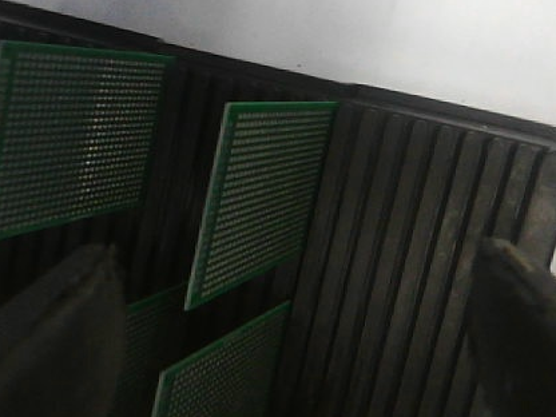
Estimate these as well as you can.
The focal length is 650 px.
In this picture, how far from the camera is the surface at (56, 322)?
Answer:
93 mm
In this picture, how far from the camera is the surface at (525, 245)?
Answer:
240 mm
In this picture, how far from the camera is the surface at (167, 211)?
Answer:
257 mm
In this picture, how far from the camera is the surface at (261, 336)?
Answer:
246 mm
